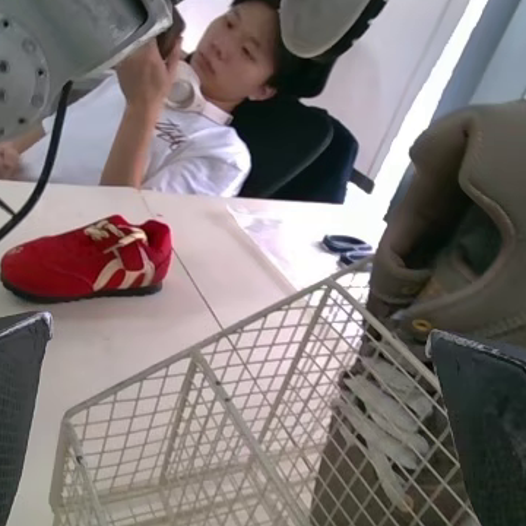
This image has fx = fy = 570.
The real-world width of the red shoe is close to 0.064 meters.
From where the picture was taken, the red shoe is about 0.529 meters away.
